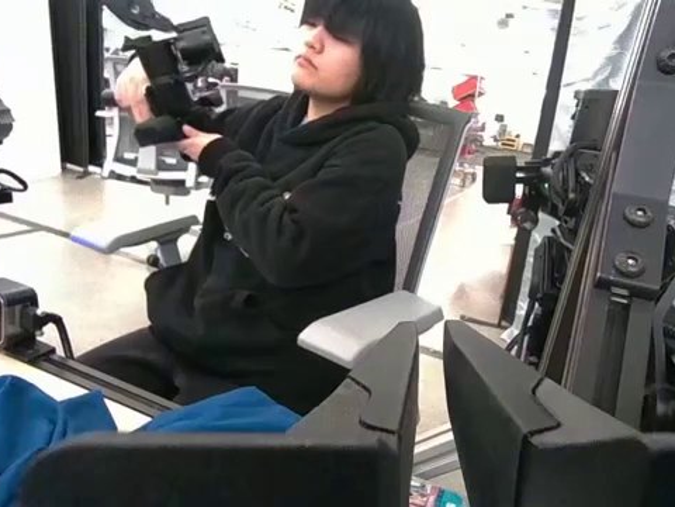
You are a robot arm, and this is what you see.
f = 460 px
Q1. Is the black hoodie rightward of where the gripper currently is?
A1. no

